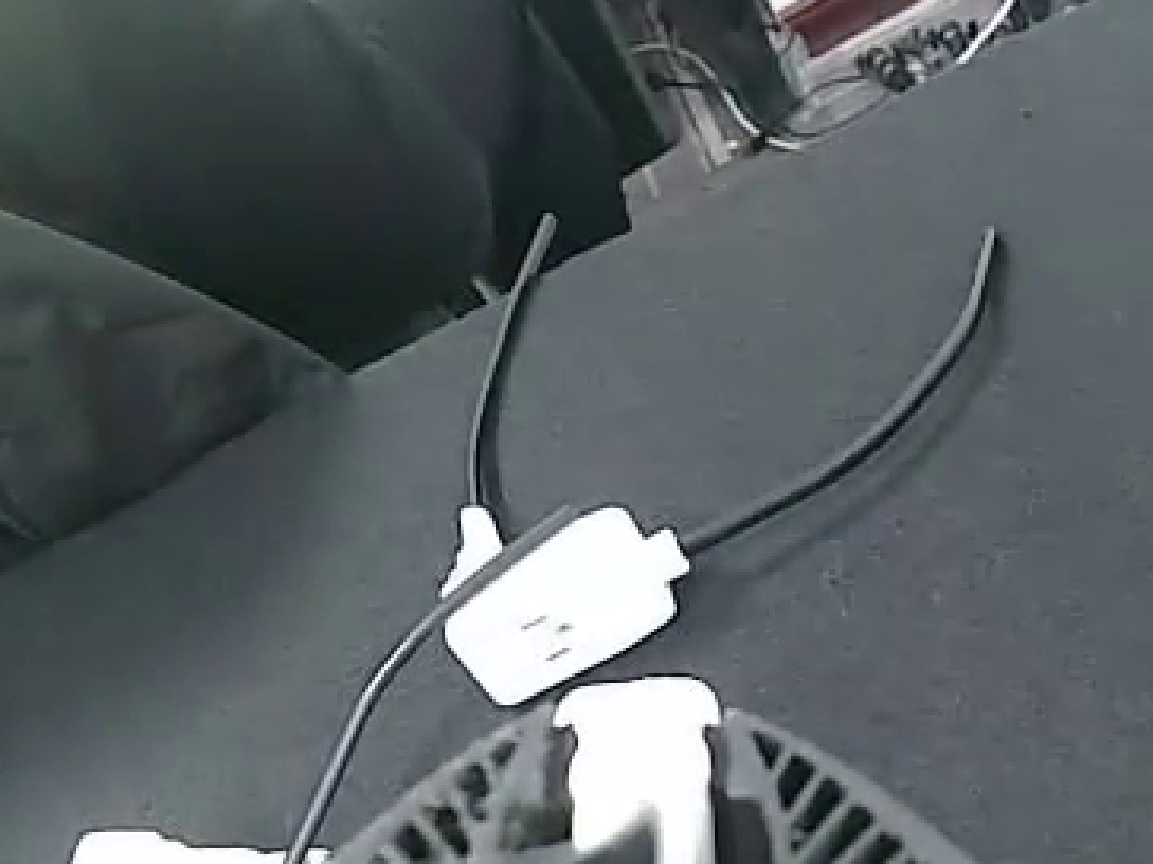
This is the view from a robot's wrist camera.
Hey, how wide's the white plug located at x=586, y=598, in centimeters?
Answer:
3.0 cm
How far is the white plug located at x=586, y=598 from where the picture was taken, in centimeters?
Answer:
32.5 cm
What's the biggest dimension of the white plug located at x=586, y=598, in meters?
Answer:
0.056 m
